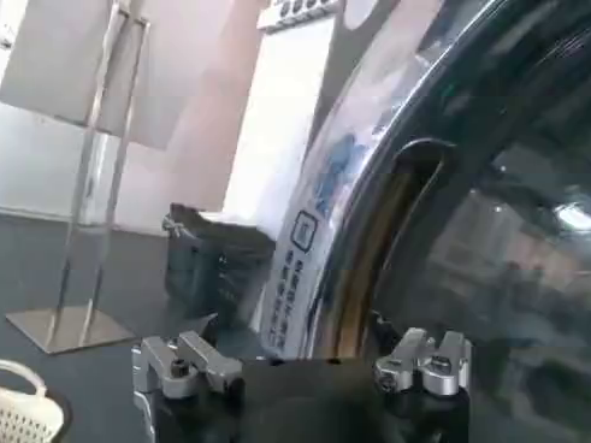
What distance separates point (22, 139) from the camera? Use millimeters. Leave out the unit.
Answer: 2717
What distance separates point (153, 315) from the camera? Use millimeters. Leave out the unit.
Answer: 1561
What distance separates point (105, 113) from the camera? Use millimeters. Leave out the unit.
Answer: 1265
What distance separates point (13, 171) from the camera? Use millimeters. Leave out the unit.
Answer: 2714
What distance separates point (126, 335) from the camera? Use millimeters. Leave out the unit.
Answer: 1319
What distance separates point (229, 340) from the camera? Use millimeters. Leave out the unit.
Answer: 1453
